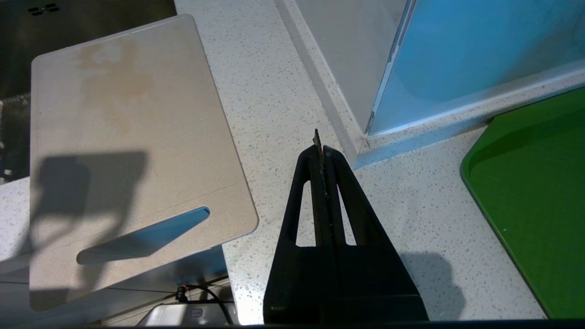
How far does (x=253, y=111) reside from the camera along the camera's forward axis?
1.315ft

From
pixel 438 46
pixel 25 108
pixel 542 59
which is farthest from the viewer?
pixel 25 108

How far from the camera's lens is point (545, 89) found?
1.105ft

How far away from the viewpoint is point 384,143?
328 mm

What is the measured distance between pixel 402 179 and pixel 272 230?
166 millimetres

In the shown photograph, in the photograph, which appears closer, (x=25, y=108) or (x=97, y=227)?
(x=97, y=227)

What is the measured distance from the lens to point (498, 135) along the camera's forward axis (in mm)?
347

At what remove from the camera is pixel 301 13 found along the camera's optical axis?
0.407 meters

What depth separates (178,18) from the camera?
477mm

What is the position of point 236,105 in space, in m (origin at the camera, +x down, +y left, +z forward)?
(-0.082, 0.077, 0.407)

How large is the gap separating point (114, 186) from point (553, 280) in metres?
0.494

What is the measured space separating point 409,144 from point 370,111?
92 mm

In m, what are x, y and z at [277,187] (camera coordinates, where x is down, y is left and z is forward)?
(0.026, 0.018, 0.353)

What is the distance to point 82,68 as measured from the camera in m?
0.435

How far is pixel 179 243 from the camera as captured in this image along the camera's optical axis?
325 millimetres

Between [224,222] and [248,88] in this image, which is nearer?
[224,222]

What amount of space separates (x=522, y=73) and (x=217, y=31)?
0.415 metres

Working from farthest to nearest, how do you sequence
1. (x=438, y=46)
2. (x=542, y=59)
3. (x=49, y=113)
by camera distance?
1. (x=49, y=113)
2. (x=542, y=59)
3. (x=438, y=46)

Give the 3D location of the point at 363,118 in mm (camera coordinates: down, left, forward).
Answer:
(-50, -74, 309)

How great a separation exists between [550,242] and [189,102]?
461 millimetres

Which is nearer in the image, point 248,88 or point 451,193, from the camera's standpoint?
point 451,193

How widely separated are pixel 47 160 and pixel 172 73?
19.6cm

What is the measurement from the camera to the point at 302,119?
391 mm
